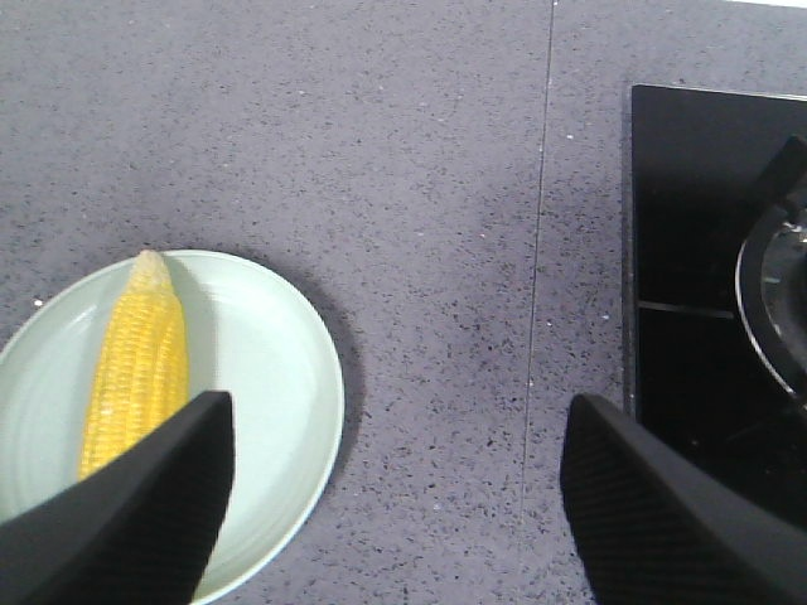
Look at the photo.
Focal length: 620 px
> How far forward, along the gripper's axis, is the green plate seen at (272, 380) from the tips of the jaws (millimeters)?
~212 mm
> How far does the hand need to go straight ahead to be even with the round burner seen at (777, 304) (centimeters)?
~23.2 cm
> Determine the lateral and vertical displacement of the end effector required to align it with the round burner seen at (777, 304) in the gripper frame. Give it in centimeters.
22.2 cm to the right, 7.4 cm down
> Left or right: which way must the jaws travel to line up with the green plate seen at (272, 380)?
left
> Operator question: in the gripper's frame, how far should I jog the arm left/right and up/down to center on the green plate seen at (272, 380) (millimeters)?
70 mm to the left, 111 mm down
